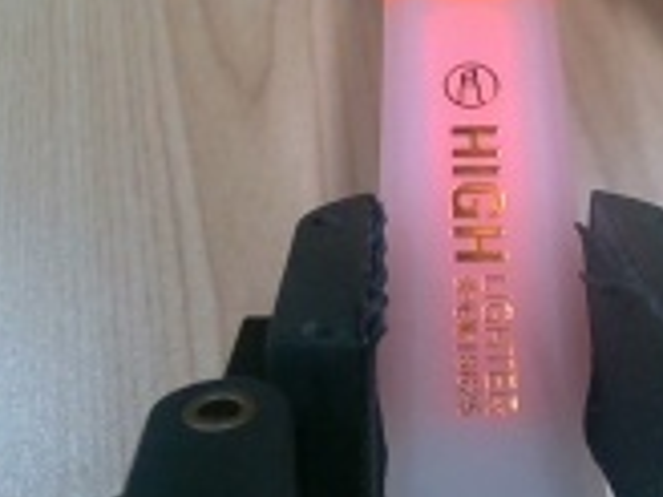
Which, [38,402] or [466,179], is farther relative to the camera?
[38,402]

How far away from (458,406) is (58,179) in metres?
0.09

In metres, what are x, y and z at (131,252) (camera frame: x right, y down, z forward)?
(-0.032, 0.001, 0.145)

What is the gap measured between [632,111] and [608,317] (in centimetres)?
7.4

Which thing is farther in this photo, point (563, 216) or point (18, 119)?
point (18, 119)

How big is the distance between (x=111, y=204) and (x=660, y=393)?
10.2 cm

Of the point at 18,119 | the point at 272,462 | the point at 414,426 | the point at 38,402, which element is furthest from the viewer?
the point at 18,119

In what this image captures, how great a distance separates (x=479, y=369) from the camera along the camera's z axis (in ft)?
0.29

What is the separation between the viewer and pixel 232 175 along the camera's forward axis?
0.487 feet

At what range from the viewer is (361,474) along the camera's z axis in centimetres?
7.2

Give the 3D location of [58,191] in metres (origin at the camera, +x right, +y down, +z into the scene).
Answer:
(-0.045, -0.010, 0.151)

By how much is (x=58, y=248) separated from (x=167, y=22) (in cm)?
4.7

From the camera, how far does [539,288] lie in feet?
0.30

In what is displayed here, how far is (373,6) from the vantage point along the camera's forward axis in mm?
159

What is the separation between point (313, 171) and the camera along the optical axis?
0.15 m

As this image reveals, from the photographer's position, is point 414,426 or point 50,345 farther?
point 50,345

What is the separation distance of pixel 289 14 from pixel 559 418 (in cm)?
10.0

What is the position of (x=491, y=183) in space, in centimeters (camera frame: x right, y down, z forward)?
(1.8, -0.7, 9.5)

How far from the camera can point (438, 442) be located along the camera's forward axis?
0.09m

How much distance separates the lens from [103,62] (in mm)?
161

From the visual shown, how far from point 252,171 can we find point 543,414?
76 mm

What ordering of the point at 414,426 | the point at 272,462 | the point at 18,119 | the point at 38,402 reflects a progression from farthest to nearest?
the point at 18,119, the point at 38,402, the point at 414,426, the point at 272,462

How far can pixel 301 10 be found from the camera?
0.16m
